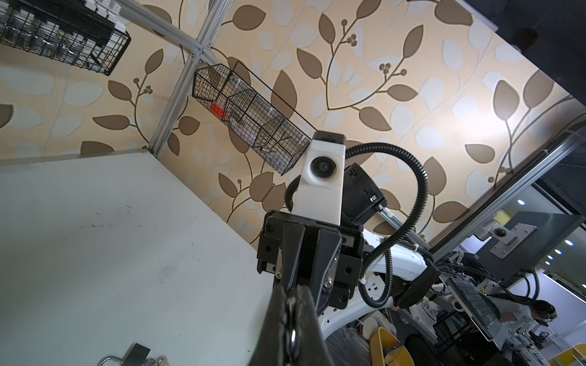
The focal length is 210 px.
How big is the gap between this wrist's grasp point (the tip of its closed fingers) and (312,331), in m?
0.029

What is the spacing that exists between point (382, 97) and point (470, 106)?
0.240 m

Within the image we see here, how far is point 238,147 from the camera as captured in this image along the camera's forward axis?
781 mm

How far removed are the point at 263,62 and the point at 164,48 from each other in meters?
0.302

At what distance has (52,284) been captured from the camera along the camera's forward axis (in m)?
0.365

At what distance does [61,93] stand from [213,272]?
1.830ft

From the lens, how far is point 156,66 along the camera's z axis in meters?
0.640

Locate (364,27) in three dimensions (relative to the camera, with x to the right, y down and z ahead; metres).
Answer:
(0.214, -0.432, 0.609)

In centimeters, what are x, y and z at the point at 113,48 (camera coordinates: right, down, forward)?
(-31.6, -22.0, 35.8)

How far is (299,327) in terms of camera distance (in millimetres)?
69

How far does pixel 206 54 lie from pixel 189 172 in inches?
16.69

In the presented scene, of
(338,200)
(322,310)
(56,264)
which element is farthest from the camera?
(56,264)

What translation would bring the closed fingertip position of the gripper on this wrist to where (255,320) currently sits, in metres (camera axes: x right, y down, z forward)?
(-0.100, 0.303, 0.467)

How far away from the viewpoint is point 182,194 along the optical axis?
2.420ft

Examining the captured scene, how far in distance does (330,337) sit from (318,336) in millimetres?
758

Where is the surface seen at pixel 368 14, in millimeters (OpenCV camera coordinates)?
(223, -462, 600)

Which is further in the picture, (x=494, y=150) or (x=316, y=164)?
(x=494, y=150)

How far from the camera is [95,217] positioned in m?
0.493

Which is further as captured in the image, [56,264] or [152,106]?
[152,106]

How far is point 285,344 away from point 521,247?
77.0cm

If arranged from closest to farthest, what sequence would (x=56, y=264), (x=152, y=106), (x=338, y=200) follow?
(x=338, y=200)
(x=56, y=264)
(x=152, y=106)

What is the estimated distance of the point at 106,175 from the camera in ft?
1.957

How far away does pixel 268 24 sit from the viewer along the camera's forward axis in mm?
667

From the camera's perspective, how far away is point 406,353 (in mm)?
759

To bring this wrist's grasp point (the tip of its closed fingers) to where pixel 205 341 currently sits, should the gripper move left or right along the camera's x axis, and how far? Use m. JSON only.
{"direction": "left", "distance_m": 0.192}

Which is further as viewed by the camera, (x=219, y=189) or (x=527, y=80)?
(x=219, y=189)

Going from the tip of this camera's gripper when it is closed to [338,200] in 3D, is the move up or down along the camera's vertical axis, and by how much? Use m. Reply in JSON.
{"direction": "up", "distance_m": 0.035}
